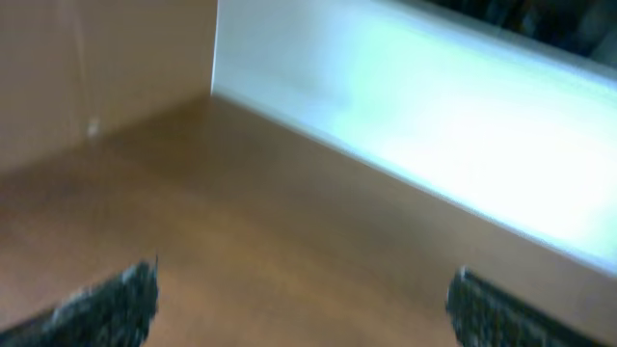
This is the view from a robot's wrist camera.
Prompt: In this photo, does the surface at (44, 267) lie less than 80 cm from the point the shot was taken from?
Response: Yes.

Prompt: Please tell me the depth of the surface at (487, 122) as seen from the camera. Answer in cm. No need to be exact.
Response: 75 cm.

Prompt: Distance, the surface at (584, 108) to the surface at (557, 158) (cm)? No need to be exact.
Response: 12 cm.

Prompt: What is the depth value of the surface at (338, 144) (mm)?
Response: 854 mm.

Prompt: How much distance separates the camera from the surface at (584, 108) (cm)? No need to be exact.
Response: 67 cm.

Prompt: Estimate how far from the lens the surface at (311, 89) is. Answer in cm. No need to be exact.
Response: 88 cm.

